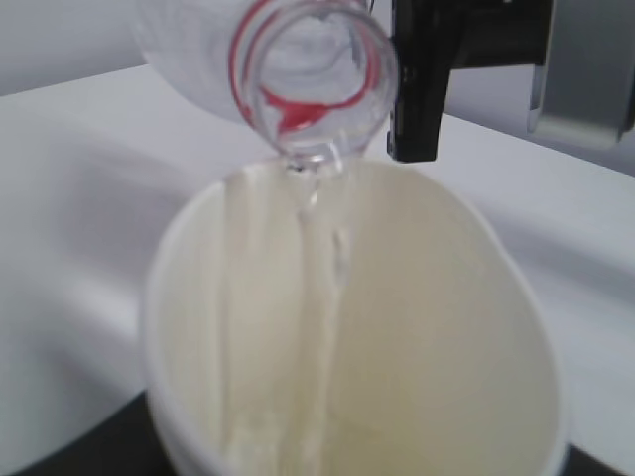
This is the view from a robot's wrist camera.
Prompt: Give me the depth of the point at (39, 341).
Response: about 21 centimeters

Prompt: Is distance camera to the point at (52, 260) smaller than 12 centimeters? (yes/no)
Response: no

Prompt: So how far away from us is the point at (493, 81) in this picture?
Response: about 60 centimeters

Prompt: what depth is the point at (629, 417) at
Response: about 24 centimeters

